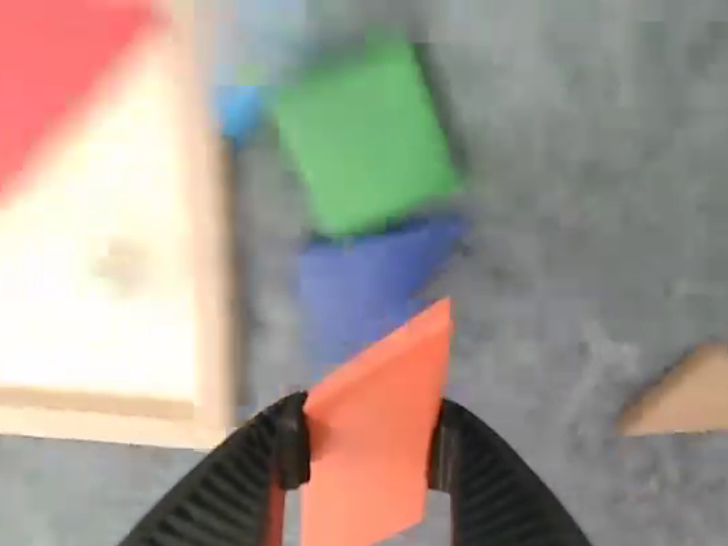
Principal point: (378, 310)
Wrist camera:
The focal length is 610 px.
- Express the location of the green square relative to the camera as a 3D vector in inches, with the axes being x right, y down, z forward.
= [-0.1, -1.7, 5.7]
